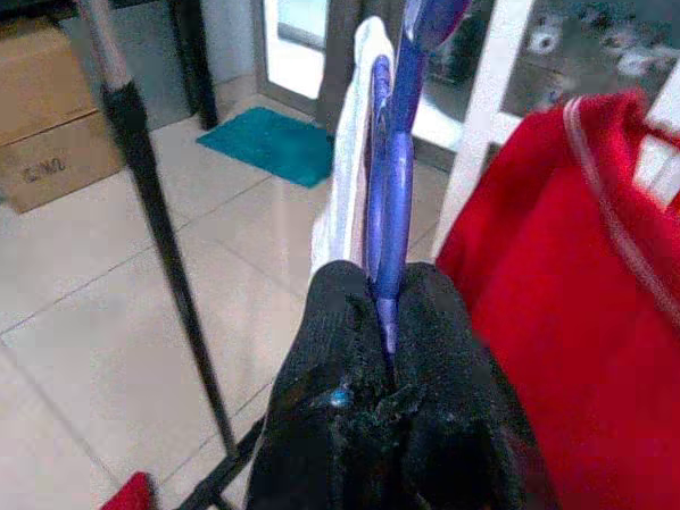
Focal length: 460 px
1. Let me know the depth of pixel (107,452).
The depth is 87.5 centimeters.
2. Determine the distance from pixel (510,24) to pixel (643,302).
Just about 76.2 centimeters.
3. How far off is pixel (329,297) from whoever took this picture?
Pixel (329,297) sits about 7.9 centimeters away.
